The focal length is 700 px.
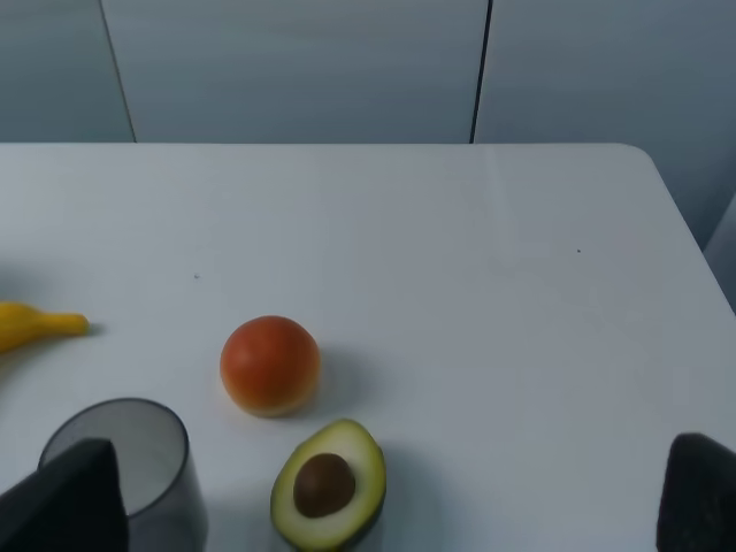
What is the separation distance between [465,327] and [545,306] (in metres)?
0.07

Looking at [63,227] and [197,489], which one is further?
[63,227]

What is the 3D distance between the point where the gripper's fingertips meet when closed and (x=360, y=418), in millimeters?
353

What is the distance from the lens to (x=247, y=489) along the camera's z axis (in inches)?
16.78

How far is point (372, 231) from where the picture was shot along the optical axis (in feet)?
2.00

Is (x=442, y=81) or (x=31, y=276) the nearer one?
(x=31, y=276)

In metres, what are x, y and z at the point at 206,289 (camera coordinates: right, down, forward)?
(-0.129, 0.009, 0.552)

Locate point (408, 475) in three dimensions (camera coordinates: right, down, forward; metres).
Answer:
(0.024, 0.123, 0.437)

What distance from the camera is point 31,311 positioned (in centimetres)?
50.5

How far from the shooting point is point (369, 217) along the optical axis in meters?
0.62

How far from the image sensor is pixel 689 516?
11.8cm

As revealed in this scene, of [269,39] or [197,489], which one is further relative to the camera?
[269,39]

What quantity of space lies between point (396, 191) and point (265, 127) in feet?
0.74

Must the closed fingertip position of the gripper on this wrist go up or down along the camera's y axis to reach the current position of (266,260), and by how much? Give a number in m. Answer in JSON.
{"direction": "up", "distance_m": 0.044}

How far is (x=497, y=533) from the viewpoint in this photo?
1.353ft

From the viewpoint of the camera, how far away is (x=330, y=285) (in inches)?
21.98

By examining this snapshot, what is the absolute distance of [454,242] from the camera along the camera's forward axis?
0.60 metres

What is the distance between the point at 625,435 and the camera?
0.47 meters

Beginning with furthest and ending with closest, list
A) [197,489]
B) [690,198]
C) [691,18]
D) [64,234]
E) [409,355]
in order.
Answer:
[690,198], [691,18], [64,234], [409,355], [197,489]

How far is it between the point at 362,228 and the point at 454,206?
9.1cm

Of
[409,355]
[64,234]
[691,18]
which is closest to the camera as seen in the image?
[409,355]

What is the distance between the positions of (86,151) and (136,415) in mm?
414

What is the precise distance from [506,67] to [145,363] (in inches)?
19.07

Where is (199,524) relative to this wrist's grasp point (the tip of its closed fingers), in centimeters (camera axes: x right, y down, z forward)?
(-9.3, 10.2, 25.5)

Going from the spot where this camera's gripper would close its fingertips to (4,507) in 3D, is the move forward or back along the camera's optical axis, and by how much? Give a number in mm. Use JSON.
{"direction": "back", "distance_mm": 25}

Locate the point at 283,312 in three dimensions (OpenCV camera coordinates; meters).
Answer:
(-0.067, 0.027, 0.536)

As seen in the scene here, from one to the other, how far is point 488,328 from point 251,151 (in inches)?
12.28
